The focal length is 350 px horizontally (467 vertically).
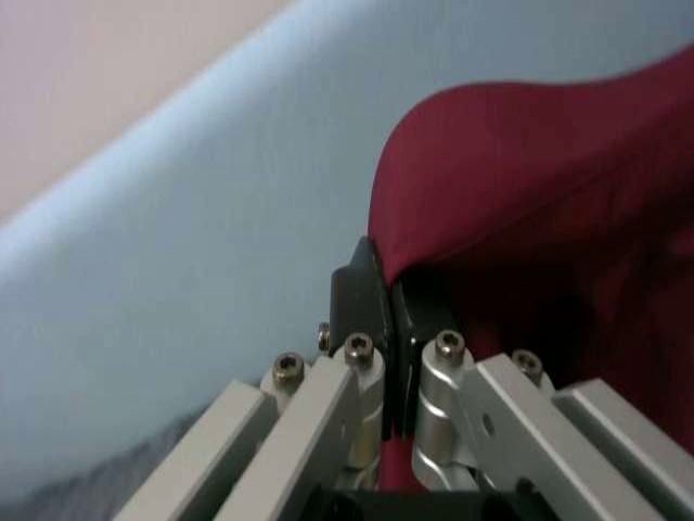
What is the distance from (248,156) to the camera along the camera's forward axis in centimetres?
49.0

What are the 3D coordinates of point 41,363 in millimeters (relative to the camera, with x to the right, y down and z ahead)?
(-534, 135, 621)

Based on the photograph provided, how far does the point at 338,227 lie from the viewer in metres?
0.54

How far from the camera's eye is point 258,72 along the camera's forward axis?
1.568 ft

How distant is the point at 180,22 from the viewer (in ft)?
1.73

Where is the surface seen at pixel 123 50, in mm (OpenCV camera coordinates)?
(-337, -241, 536)

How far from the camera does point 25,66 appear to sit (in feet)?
1.74

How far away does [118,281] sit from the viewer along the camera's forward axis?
56.0 centimetres

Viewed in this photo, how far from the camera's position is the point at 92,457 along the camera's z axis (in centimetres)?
74.3

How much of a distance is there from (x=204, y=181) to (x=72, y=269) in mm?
251

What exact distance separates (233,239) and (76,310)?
0.945ft

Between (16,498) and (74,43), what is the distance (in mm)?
761

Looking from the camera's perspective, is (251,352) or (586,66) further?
(251,352)

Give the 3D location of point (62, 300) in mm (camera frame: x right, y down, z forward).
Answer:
(-455, 47, 568)

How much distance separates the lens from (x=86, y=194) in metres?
0.54

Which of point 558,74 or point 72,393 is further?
point 72,393

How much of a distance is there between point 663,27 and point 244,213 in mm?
584

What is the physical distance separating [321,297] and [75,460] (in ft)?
2.01

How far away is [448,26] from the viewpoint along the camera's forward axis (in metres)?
0.43

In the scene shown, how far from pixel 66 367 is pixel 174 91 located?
1.369ft
